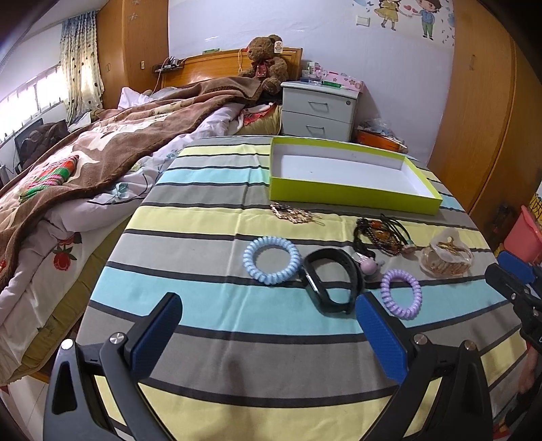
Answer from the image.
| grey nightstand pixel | (x=318, y=110) |
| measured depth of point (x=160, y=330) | 3.2 in |
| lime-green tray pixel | (x=352, y=195) |
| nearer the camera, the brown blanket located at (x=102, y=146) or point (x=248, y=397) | point (x=248, y=397) |
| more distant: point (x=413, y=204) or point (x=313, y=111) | point (x=313, y=111) |
